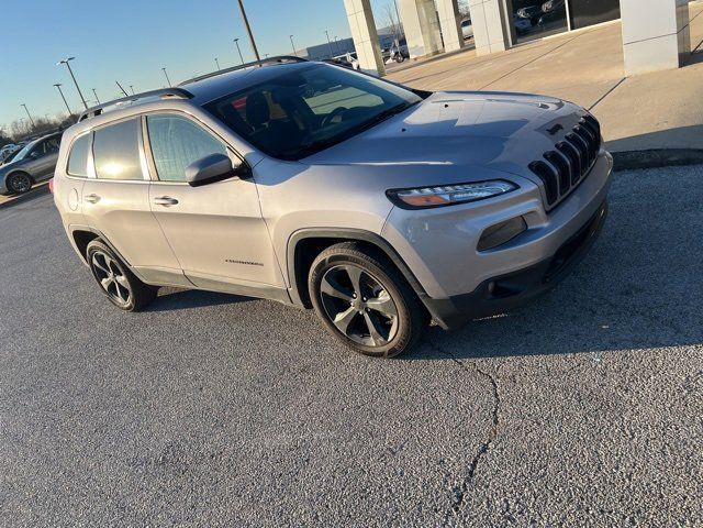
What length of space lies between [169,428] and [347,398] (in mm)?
1102

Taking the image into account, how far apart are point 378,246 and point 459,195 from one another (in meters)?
0.50

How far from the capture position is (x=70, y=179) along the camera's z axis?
16.1 ft

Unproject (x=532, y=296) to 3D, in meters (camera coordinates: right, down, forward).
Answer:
(0.93, 0.17, 2.84)

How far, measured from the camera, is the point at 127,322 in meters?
5.05

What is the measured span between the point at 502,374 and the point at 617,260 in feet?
4.44

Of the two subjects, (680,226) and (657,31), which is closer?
(680,226)

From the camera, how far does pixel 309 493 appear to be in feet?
8.39

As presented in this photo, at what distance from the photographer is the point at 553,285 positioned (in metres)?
2.89

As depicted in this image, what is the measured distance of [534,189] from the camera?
274cm

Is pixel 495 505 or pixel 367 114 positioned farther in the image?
pixel 367 114

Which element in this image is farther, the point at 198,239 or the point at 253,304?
the point at 253,304

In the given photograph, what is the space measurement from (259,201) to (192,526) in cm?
174

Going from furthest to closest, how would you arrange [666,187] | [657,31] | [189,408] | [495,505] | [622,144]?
[657,31] > [622,144] > [666,187] > [189,408] > [495,505]

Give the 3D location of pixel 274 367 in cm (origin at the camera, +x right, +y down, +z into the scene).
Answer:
(-51, 68, 364)

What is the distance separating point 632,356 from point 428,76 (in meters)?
16.6

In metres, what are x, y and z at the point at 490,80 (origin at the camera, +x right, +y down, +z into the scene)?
(3.04, -4.01, 12.16)

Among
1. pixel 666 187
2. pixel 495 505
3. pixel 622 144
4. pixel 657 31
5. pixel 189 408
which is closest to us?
pixel 495 505

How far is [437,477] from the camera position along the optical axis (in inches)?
95.9

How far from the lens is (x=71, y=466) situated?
3205 mm

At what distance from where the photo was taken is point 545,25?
19.8m

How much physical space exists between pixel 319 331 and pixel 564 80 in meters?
7.86

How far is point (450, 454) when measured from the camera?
8.33ft
